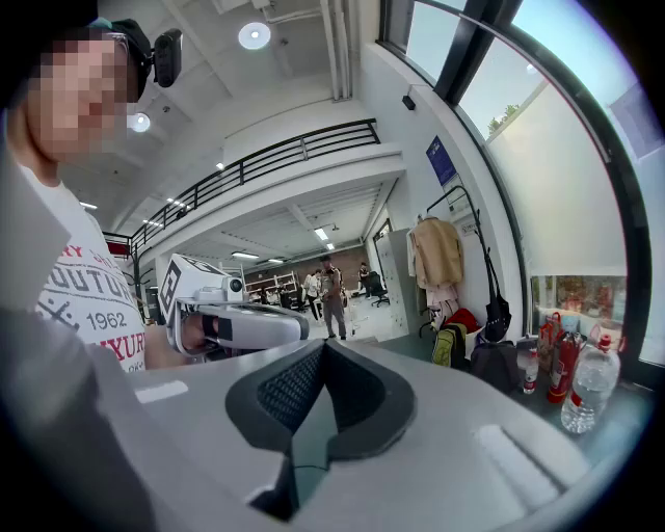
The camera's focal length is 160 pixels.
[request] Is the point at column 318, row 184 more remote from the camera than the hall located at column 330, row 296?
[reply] No
